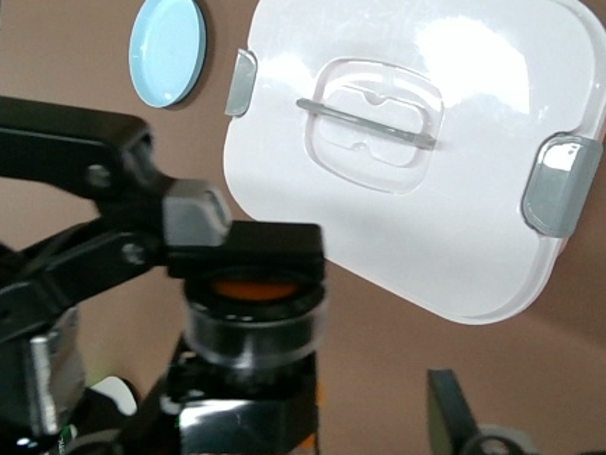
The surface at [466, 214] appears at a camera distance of 375 mm.
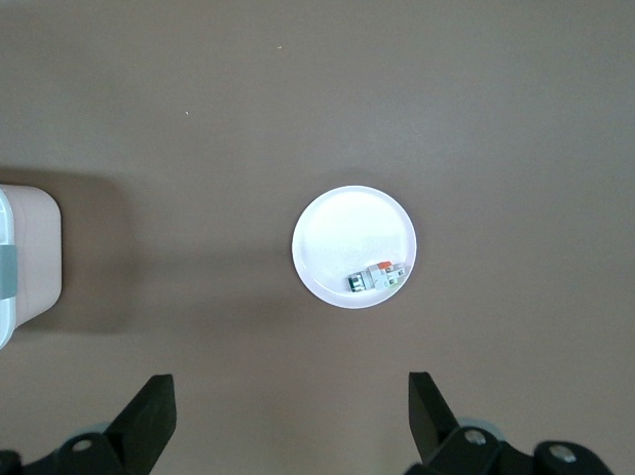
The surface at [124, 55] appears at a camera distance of 584 mm.
